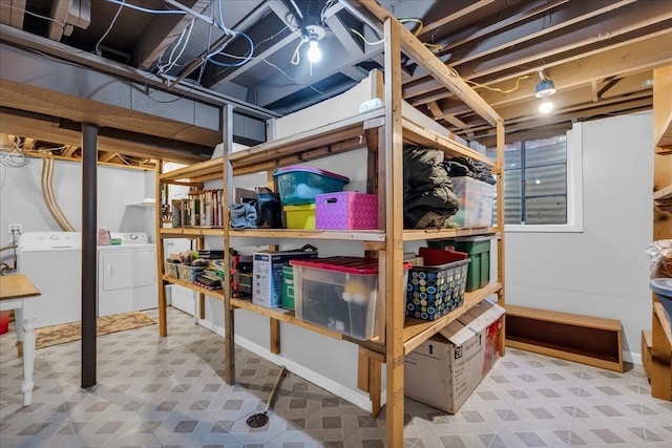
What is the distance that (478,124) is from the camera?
3.07m

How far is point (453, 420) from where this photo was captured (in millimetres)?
1850

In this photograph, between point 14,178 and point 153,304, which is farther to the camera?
point 153,304

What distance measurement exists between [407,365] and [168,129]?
245cm

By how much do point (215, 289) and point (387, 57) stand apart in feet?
6.76

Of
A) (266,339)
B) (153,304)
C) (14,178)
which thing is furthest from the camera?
(153,304)

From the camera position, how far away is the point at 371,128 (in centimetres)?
142

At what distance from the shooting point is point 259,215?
2105 mm

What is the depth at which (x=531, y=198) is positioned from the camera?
3.33 m

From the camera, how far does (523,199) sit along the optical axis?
11.1ft

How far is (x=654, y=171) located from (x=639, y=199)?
0.58 m

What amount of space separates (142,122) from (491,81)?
2.53 m

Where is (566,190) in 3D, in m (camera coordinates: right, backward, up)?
(2.31, -3.10, 0.34)

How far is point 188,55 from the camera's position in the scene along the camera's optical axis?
2.03 metres

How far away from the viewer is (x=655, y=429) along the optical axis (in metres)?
1.74

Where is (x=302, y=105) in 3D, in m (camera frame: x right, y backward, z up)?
(-0.28, -2.57, 0.99)

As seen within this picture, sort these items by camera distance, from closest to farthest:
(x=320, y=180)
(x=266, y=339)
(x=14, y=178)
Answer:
(x=14, y=178) → (x=320, y=180) → (x=266, y=339)

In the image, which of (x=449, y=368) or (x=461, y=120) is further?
(x=461, y=120)

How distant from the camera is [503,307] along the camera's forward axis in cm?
255

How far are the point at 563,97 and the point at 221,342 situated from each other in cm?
378

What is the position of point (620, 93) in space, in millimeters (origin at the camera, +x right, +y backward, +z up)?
(2154, -2340, 987)

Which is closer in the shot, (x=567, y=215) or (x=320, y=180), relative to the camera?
(x=320, y=180)

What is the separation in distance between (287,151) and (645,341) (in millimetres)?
3009
